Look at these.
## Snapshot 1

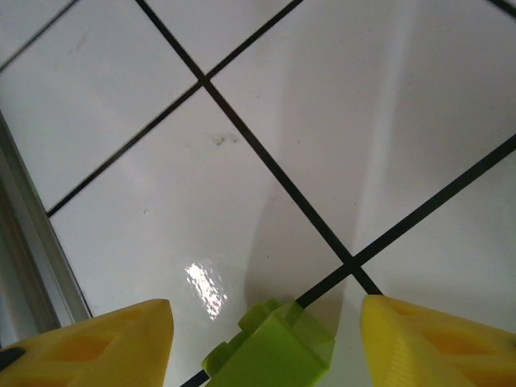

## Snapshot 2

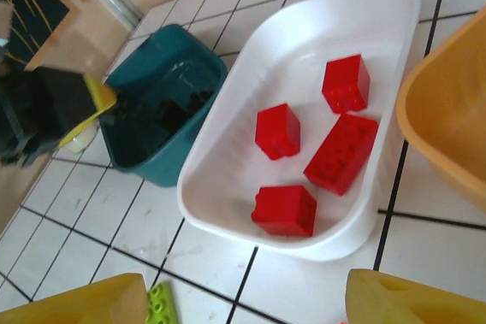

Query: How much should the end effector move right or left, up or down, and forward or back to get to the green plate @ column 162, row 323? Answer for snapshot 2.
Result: left 6.8 centimetres, down 18.3 centimetres, forward 13.3 centimetres
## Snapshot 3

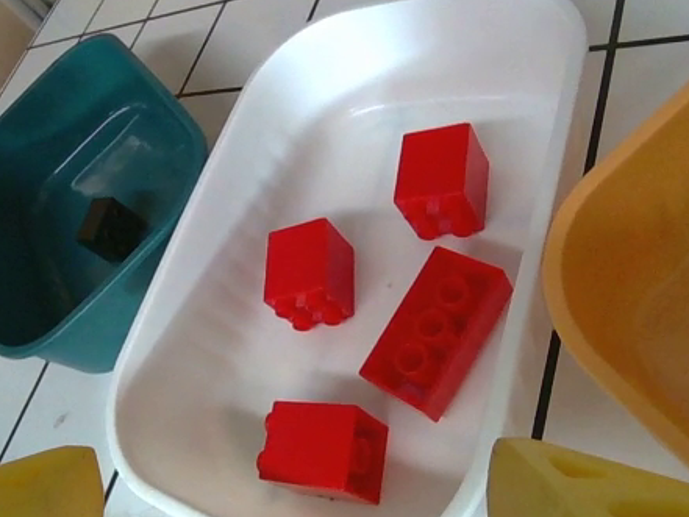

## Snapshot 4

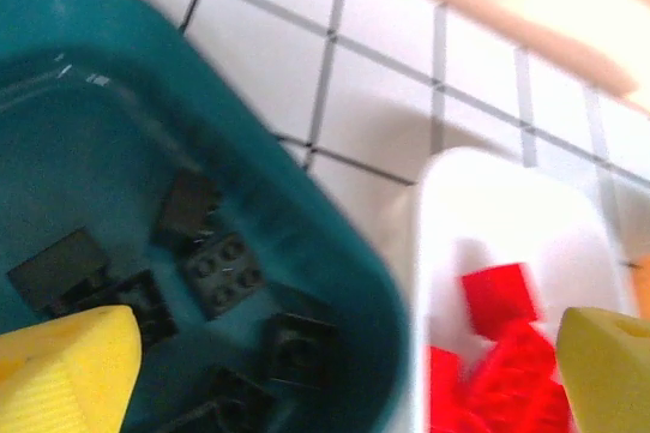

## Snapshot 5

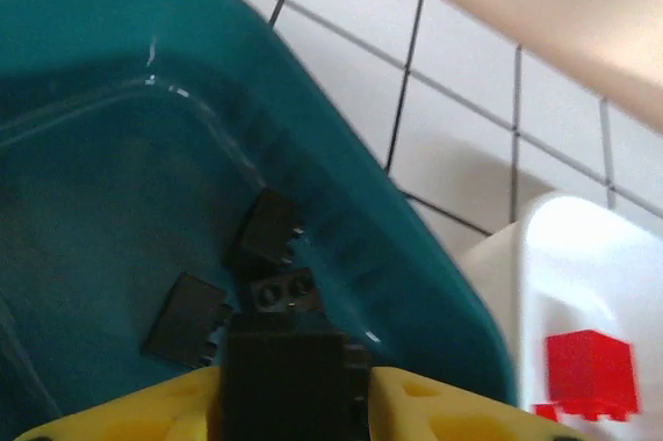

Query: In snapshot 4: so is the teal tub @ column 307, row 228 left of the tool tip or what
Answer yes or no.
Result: yes
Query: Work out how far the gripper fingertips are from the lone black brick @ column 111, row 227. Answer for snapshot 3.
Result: roughly 31.8 centimetres
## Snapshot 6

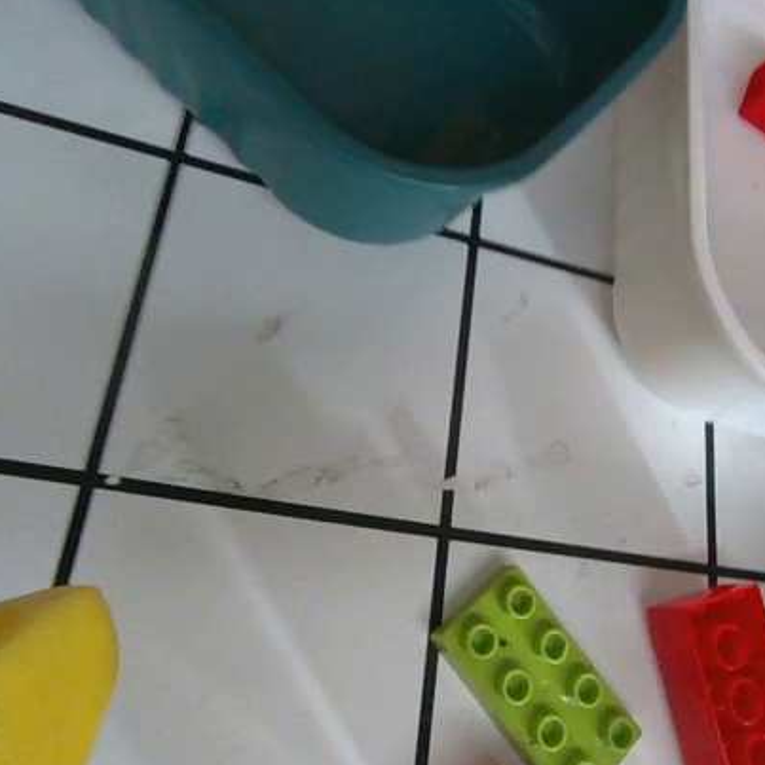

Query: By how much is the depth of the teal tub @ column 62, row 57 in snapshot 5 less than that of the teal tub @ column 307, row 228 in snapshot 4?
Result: 4.4 centimetres
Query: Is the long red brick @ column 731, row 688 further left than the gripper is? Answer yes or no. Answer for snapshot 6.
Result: no
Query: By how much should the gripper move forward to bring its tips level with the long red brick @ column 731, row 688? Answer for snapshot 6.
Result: roughly 8.8 centimetres
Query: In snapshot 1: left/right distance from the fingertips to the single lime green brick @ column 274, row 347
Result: right 0.2 centimetres
